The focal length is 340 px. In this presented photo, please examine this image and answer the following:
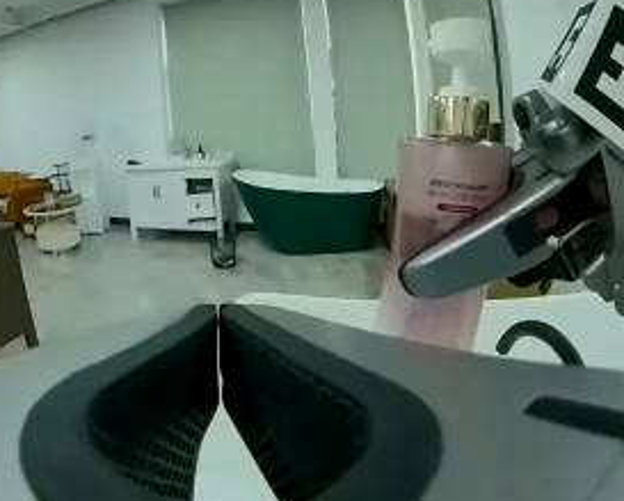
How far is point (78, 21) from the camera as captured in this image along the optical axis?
2.709m

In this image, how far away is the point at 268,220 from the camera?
283.7 cm

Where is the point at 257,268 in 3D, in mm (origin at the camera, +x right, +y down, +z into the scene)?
(-413, 148, 2706)

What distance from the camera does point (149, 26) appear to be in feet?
9.124

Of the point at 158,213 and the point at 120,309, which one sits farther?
the point at 158,213

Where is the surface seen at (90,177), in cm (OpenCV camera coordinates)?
(-226.6, -66.4, 301.7)

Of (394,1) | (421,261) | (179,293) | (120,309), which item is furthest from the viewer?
(394,1)

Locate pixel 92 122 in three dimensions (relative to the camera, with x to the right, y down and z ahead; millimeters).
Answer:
(-2454, -1366, 3161)

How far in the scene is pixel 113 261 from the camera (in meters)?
2.675

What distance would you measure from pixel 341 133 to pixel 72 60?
3.223m

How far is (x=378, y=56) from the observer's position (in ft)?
9.790

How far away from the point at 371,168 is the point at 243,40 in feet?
5.918

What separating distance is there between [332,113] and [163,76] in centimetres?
180.2

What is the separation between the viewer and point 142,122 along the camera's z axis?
3170 millimetres

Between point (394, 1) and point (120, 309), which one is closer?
point (120, 309)

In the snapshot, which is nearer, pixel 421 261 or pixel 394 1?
pixel 421 261

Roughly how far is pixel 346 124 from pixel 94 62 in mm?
2885

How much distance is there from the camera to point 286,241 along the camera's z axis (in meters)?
2.903

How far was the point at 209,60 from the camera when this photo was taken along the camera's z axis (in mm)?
2992

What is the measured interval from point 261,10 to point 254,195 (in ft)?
6.186

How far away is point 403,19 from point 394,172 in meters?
1.473

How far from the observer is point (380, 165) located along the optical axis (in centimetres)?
337.2

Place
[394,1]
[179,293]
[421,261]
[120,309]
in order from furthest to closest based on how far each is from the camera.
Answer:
[394,1] → [179,293] → [120,309] → [421,261]
